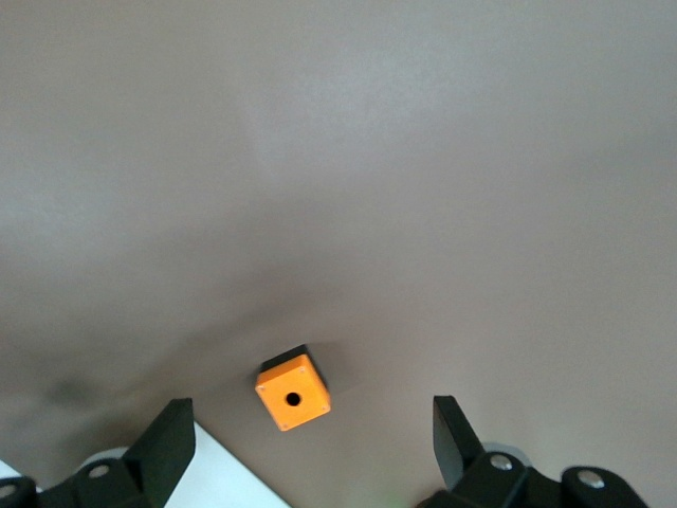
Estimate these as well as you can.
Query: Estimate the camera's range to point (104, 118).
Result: 49.6 centimetres
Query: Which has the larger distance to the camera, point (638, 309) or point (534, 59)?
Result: Point (638, 309)
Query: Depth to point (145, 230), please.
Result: 53.3 centimetres
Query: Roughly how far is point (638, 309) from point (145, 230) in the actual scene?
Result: 70.6 centimetres
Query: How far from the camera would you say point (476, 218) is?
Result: 55.1 centimetres
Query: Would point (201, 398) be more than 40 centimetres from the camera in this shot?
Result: Yes
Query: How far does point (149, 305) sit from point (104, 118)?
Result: 24.6 centimetres
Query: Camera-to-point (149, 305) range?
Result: 55.9 centimetres
